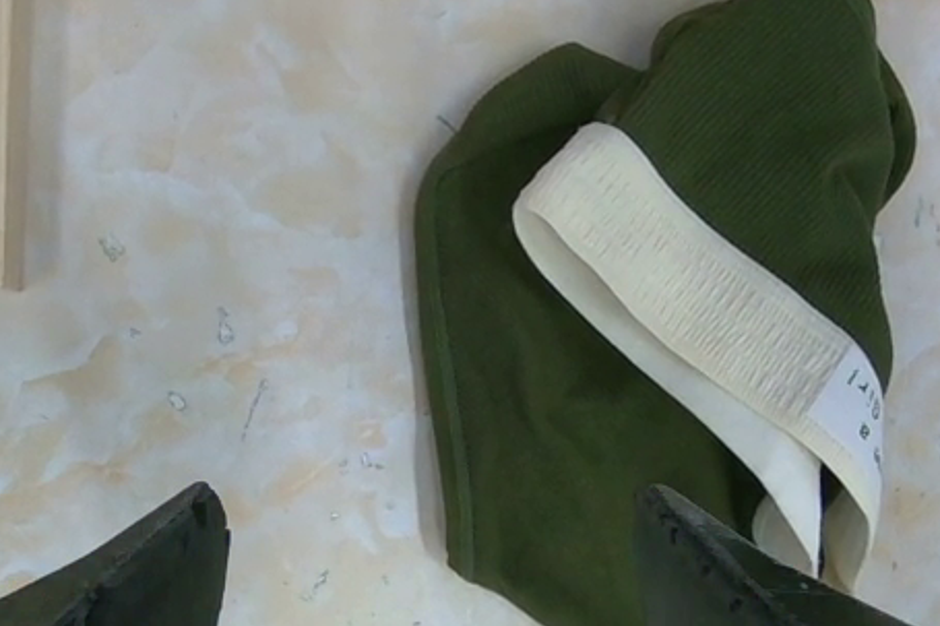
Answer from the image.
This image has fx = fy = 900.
Say whether the arm needs to shift left or right to align with the cloth at (744,145). Answer in JSON. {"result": "right"}
Along the direction of approach, how far does the cloth at (744,145) lie ahead of the tips in cm? Answer in JSON. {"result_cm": 13.4}
